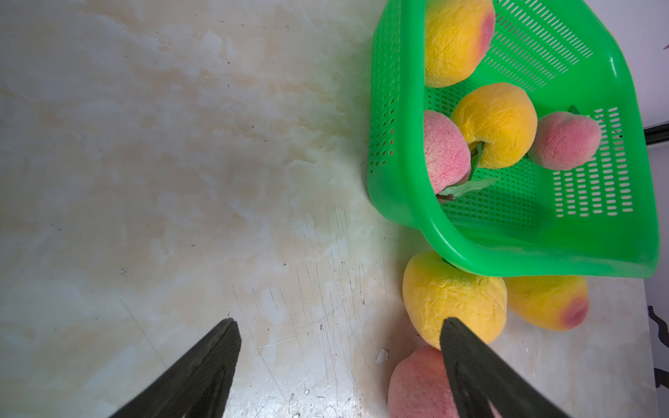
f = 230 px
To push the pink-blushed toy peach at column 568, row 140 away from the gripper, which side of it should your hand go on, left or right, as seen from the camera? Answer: Left.
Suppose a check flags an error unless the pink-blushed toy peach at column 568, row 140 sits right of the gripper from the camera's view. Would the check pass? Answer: Yes.
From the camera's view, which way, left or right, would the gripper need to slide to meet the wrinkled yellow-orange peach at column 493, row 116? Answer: Right.
